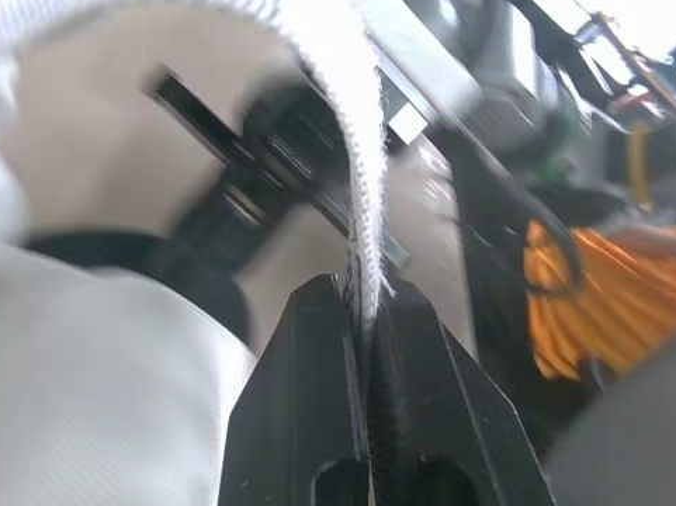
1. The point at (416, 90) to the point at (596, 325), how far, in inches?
41.0 in
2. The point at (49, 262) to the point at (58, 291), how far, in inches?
0.5 in
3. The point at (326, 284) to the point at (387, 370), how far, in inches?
0.7 in
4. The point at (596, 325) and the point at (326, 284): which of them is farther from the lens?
the point at (596, 325)
